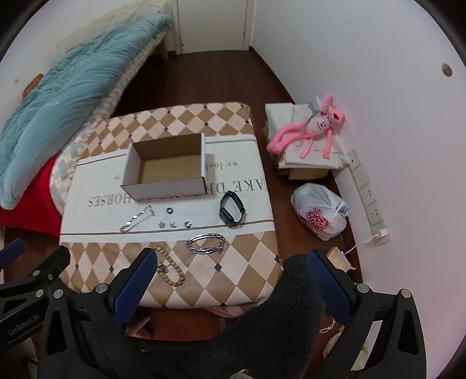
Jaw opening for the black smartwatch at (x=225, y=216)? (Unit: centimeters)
approx. 5.5 cm

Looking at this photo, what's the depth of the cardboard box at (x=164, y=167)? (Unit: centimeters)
approx. 41.9 cm

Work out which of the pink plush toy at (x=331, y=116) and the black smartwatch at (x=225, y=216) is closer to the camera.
the black smartwatch

